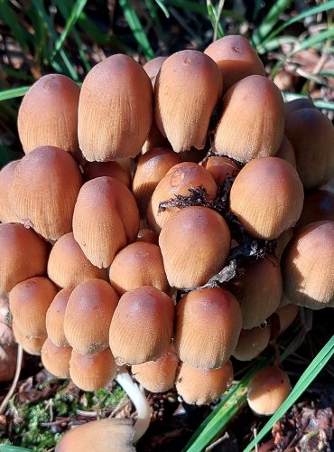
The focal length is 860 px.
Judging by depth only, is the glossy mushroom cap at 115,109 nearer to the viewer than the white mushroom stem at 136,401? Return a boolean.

True

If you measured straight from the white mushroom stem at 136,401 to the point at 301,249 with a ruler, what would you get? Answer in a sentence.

As the crow flies, the white mushroom stem at 136,401 to the point at 301,249 is 7.0 cm.

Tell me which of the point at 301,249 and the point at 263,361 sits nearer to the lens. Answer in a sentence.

Between the point at 301,249 and the point at 263,361, the one closer to the camera is the point at 301,249.

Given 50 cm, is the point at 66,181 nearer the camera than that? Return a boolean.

True

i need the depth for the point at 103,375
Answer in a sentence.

The camera sees the point at 103,375 at a depth of 22.9 cm.

